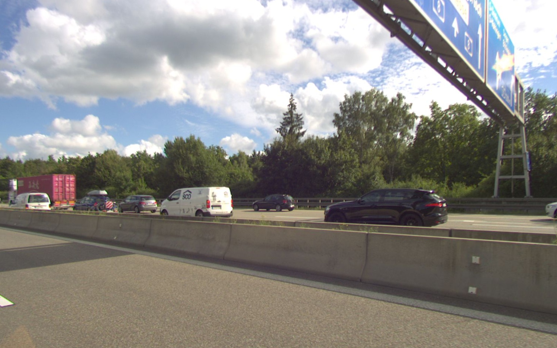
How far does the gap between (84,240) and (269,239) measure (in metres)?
8.43

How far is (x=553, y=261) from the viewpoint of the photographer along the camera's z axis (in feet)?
15.5

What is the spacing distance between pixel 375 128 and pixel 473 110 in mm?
13105

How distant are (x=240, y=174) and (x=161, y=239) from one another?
2451 inches

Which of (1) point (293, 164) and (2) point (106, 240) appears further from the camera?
(1) point (293, 164)

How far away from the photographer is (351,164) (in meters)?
40.8

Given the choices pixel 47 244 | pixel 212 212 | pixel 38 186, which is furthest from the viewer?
pixel 38 186

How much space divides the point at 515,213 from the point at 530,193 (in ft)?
18.5

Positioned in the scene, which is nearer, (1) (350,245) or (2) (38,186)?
(1) (350,245)

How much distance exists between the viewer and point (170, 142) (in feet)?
261

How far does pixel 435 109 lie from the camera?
51075 millimetres

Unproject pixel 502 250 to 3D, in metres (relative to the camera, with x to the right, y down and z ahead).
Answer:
(3.06, 1.02, 5.09)

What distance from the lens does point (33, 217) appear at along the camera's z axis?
17463mm

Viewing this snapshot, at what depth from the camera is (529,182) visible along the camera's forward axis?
25.8 meters

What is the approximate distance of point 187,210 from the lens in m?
19.9

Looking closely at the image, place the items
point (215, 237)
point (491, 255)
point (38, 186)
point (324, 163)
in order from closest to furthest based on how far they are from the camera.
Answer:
point (491, 255) < point (215, 237) < point (324, 163) < point (38, 186)

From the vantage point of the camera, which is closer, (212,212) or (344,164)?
(212,212)

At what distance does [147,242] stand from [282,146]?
33524mm

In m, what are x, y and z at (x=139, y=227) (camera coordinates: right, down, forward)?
(-4.24, 1.58, 11.19)

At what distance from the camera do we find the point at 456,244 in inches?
215

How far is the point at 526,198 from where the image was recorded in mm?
27821

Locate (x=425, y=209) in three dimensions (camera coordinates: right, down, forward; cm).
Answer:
(508, 120, 1291)

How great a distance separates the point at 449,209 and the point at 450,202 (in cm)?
25
